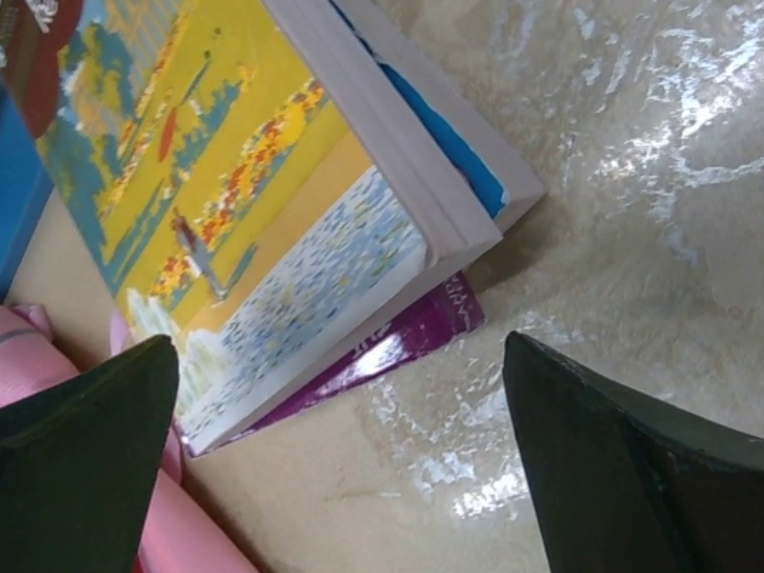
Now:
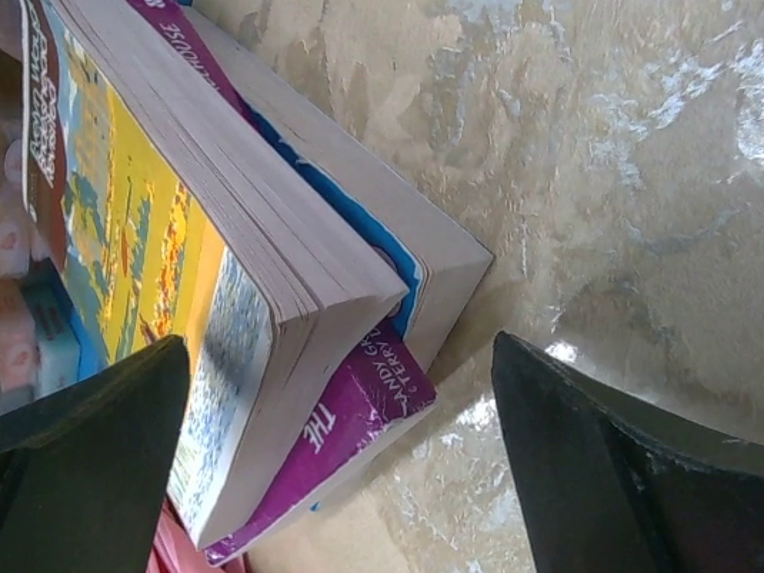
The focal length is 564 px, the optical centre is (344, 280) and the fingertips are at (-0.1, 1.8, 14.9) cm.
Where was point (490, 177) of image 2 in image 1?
[546, 94]
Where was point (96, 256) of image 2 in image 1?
[111, 129]
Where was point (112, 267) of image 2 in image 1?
[138, 147]
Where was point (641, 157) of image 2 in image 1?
[706, 94]
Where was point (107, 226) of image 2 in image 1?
[144, 99]
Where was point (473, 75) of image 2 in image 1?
out of view
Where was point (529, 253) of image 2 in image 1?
[571, 171]
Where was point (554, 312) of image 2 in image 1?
[586, 227]
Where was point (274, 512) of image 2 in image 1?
[282, 416]
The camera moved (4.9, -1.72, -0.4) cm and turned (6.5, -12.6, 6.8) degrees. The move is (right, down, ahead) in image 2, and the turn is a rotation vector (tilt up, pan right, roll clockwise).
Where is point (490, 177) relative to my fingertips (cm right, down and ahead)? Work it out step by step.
In image 1: (546, 94)
Lens distortion: small
Corrected for the turn = (546, 94) rotated by (-6.5, 12.6, -6.8) degrees = (667, 116)
Parallax in x = 667 - 490 = 177 px
Pixels from centre = 667 - 344 = 323 px
Depth = (focal length * move right - pixels from centre * move ahead) / parallax = (564 * 4.9 - 323 * (-0.4)) / 177 = (2763.6 - (-129.2)) / 177 = 2892.8 / 177 = 16.3 cm
Right of the camera = (x - centre x) * depth / focal length = (490 - 344) * 16.3 / 564 = 4.2 cm
Down from the camera = (y - centre y) * depth / focal length = (177 - 280) * 16.3 / 564 = -3.0 cm
Offset = (right, down, depth) - fingertips = (4.2, -3.0, 16.3) - (-0.1, 1.8, 14.9) = (4.3, -4.8, 1.4) cm
Between the fingers? no
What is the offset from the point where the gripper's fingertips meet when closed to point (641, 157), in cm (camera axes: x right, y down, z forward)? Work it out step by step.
In image 1: (706, 94)
Lens distortion: small
Corrected for the turn = (706, 94) rotated by (-6.5, 12.6, -6.8) degrees = (866, 81)
Parallax in x = 866 - 641 = 225 px
Pixels from centre = 866 - 344 = 522 px
Depth = (focal length * move right - pixels from centre * move ahead) / parallax = (564 * 4.9 - 522 * (-0.4)) / 225 = (2763.6 - (-208.8)) / 225 = 2972.4 / 225 = 13.2 cm
Right of the camera: about 7.1 cm
Down from the camera: about -2.9 cm
Offset = (right, down, depth) - fingertips = (7.1, -2.9, 13.2) - (-0.1, 1.8, 14.9) = (7.2, -4.7, -1.7) cm
Between the fingers? no
